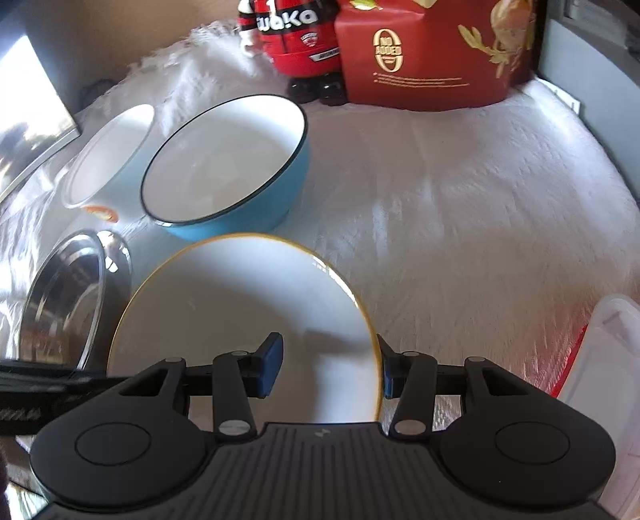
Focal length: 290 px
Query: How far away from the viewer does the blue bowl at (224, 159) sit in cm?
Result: Around 24.8 cm.
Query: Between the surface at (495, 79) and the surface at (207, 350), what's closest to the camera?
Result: The surface at (207, 350).
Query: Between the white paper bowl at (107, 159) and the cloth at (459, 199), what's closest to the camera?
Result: The cloth.
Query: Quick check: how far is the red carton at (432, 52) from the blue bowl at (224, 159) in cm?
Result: Around 21.8 cm.
